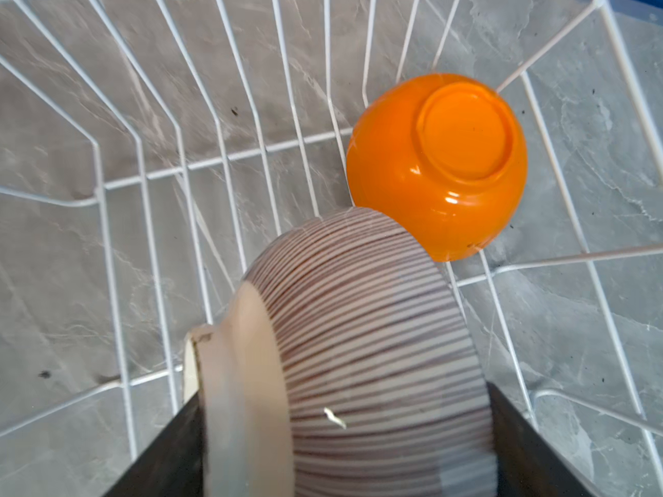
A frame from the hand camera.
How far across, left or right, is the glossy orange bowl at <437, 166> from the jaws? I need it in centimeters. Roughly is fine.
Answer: Right by 5 centimeters.
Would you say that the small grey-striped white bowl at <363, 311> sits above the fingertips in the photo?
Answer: Yes.
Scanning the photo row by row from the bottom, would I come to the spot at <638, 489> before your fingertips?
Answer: Yes.
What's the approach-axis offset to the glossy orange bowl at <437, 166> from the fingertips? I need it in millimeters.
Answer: ~106 millimeters.
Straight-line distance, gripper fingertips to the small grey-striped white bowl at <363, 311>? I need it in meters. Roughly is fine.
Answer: ~0.03 meters.
